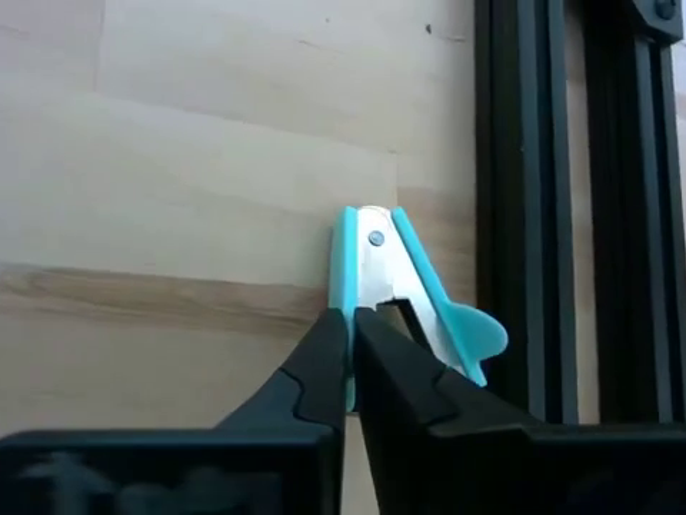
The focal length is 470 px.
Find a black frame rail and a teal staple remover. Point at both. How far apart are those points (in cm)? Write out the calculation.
Black frame rail: at (520, 87), depth ≈ 15.7 cm
Teal staple remover: at (383, 273), depth ≈ 12.9 cm
Gap in the image plane ≈ 8.0 cm
Depth gap = 15.7 - 12.9 = 2.8 cm
Straight-line distance = √(gap in the image plane² + depth gap²) = √(8.0² + 2.8²) = 8.5 cm
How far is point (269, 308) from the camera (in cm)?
13.4
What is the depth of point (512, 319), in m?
0.15
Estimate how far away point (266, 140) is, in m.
0.14
